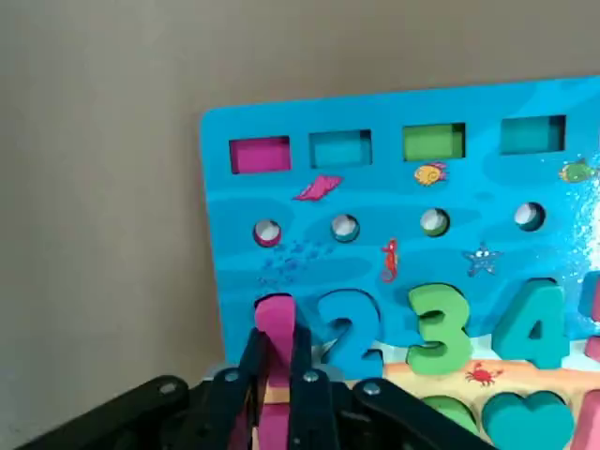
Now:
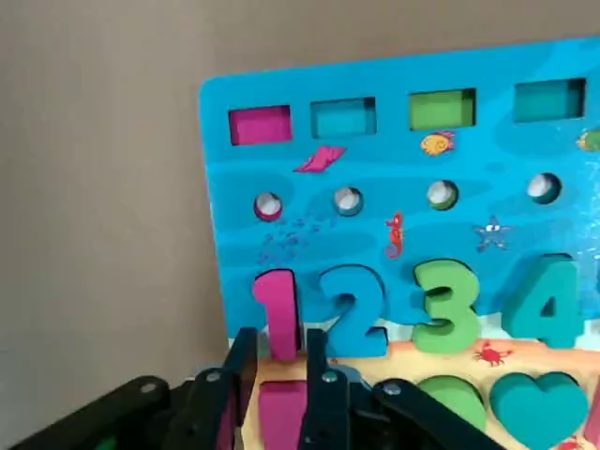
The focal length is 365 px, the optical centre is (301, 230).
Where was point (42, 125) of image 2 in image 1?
[82, 203]
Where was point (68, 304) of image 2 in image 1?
[100, 375]
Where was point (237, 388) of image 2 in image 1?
on the gripper
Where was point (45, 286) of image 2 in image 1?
[77, 358]
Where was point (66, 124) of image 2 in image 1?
[105, 203]
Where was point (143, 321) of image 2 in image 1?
hidden
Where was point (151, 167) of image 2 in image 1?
[189, 246]
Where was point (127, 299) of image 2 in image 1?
[161, 371]
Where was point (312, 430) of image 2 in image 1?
on the gripper
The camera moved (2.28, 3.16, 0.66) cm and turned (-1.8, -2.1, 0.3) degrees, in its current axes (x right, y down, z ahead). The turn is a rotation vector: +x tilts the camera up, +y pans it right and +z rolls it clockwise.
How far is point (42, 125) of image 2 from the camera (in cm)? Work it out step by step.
In image 1: (82, 203)
Lens distortion: small
Corrected for the turn = (82, 203) rotated by (1.8, 2.1, -0.3) degrees = (99, 193)
Parallax in y = 193 - 125 = 68 px
Pixels from centre = 193 - 230 = -37 px
Depth = (focal length * move down - pixels from centre * move ahead) / parallax = (365 * 3.16 - (-37) * 0.66) / 68 = (1153.4 - (-24.42)) / 68 = 1177.82 / 68 = 17.3 cm
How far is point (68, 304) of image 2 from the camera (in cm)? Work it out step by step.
In image 1: (100, 375)
Lens distortion: small
Corrected for the turn = (100, 375) rotated by (1.8, 2.1, -0.3) degrees = (120, 360)
Parallax in y = 360 - 304 = 56 px
Pixels from centre = 360 - 230 = 130 px
Depth = (focal length * move down - pixels from centre * move ahead) / parallax = (365 * 3.16 - 130 * 0.66) / 56 = (1153.4 - 85.8) / 56 = 1067.6 / 56 = 19.1 cm
